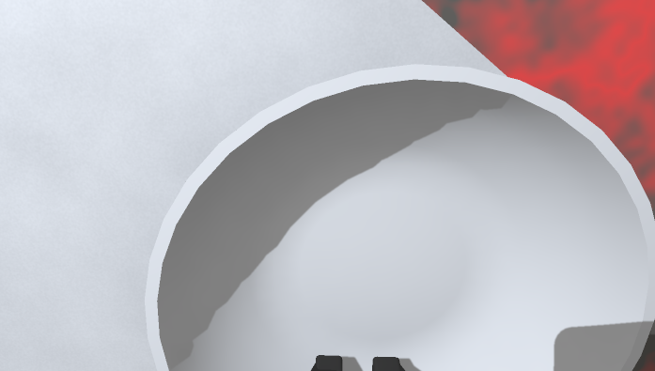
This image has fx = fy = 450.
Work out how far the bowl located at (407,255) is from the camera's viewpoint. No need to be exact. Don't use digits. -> fourteen centimetres
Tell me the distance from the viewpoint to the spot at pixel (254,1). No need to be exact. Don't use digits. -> twelve centimetres
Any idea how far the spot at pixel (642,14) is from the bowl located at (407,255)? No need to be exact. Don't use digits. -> nine centimetres
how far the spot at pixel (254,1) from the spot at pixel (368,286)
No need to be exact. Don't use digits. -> nine centimetres
